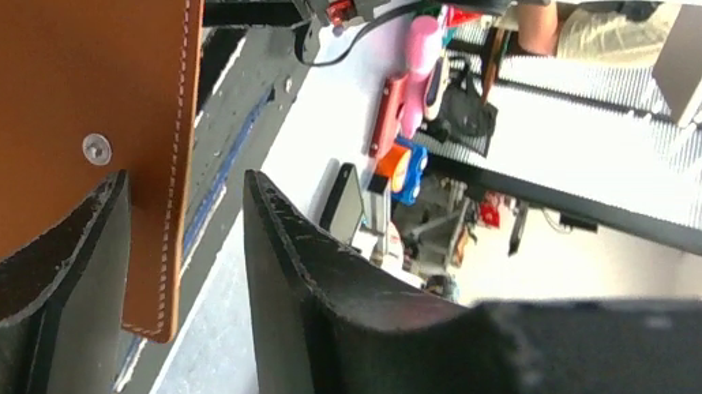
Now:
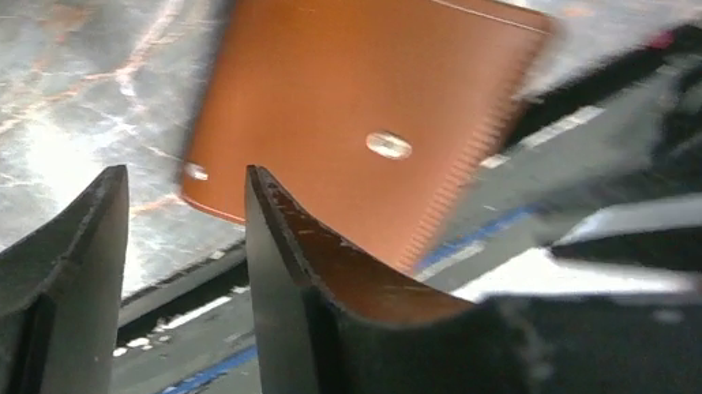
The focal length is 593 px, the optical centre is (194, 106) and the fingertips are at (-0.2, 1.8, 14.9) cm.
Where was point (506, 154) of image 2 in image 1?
[203, 108]
